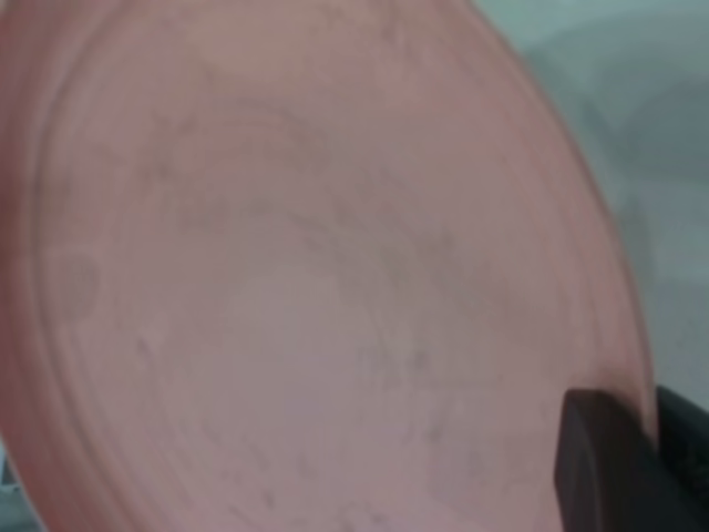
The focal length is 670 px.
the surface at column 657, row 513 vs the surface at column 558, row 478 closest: the surface at column 657, row 513
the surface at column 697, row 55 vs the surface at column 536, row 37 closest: the surface at column 697, row 55
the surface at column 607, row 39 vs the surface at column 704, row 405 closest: the surface at column 704, row 405
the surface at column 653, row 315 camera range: 19.7 cm
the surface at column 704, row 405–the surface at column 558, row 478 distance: 8.4 cm
